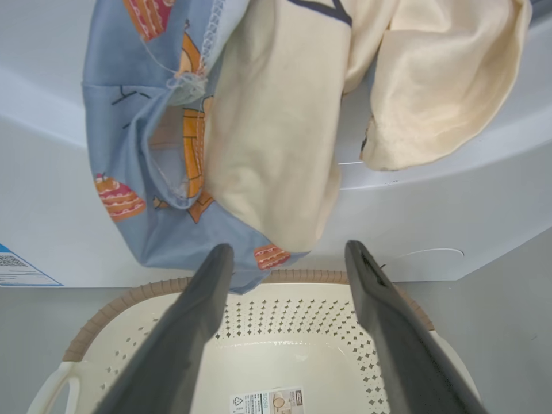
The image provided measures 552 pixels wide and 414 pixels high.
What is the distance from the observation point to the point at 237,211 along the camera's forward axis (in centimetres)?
14.4

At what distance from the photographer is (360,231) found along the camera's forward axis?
251 millimetres

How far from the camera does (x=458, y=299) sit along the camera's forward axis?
0.40m

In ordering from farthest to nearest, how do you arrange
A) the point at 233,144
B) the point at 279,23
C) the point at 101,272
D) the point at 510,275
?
the point at 510,275, the point at 101,272, the point at 233,144, the point at 279,23

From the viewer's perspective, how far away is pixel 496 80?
0.339ft

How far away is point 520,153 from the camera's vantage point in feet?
0.56

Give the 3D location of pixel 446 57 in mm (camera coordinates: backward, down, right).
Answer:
(-98, -56, 63)

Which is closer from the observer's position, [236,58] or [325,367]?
[236,58]

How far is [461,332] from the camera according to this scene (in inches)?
14.84

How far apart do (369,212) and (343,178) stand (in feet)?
0.15

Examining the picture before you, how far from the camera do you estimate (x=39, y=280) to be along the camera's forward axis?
302 millimetres

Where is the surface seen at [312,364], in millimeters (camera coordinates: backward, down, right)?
(-333, 186, 43)

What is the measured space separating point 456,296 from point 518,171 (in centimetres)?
28.8

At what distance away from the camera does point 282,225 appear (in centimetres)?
13.7

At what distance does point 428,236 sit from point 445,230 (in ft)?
0.05

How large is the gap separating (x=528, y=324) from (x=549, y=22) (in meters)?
0.46

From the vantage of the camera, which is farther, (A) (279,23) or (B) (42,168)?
(B) (42,168)

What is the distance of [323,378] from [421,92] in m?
0.33

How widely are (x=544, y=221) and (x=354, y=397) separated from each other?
27.7 cm

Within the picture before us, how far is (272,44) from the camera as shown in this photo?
101 millimetres

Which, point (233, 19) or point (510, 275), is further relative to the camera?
point (510, 275)

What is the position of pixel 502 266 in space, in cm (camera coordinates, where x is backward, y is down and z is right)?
(-44.4, 10.1, 38.2)

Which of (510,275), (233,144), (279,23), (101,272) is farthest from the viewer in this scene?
(510,275)
